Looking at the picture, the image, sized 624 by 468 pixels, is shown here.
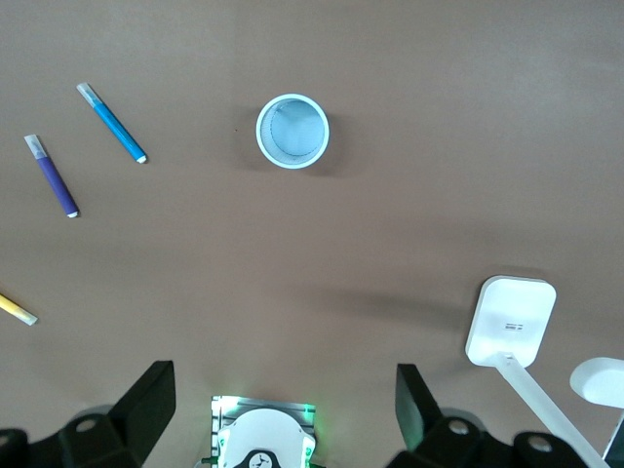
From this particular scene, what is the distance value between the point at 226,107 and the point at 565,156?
20.07 inches

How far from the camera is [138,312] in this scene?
0.659 metres

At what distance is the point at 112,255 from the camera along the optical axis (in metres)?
0.627

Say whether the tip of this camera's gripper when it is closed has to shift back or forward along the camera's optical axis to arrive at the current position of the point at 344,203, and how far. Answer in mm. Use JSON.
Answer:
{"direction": "forward", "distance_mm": 428}

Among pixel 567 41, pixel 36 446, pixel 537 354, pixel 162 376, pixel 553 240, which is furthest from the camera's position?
pixel 537 354

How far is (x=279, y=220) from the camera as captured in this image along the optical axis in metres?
0.603

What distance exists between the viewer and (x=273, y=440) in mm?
656

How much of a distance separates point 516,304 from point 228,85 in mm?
573

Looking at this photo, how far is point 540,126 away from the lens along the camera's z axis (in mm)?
549

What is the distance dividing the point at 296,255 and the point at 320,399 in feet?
0.958

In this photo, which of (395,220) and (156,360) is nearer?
(395,220)

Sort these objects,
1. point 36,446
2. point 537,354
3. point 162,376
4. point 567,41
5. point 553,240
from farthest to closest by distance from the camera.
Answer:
point 537,354, point 553,240, point 567,41, point 162,376, point 36,446

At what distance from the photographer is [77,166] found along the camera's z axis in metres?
0.582

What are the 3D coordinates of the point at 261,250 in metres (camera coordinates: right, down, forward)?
(-0.086, 0.024, 0.618)

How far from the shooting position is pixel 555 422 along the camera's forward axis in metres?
0.496

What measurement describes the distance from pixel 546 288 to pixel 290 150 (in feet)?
1.545

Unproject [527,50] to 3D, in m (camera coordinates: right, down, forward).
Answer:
(0.297, -0.257, 0.519)

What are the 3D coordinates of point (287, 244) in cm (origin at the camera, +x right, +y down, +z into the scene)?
(-4.4, 1.4, 61.4)

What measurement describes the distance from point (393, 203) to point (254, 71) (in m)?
0.282

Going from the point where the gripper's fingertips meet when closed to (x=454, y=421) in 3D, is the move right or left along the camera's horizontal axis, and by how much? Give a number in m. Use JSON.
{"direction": "right", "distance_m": 0.051}

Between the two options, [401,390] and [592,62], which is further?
[592,62]

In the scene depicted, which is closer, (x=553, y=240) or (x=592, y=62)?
(x=592, y=62)

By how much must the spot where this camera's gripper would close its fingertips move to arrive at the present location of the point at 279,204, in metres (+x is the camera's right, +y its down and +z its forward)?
(-0.044, -0.109, 0.430)

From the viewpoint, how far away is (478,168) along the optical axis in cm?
57.0

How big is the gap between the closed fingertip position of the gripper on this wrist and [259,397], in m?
0.606

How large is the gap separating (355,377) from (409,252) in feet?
0.850

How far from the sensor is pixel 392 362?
2.231 feet
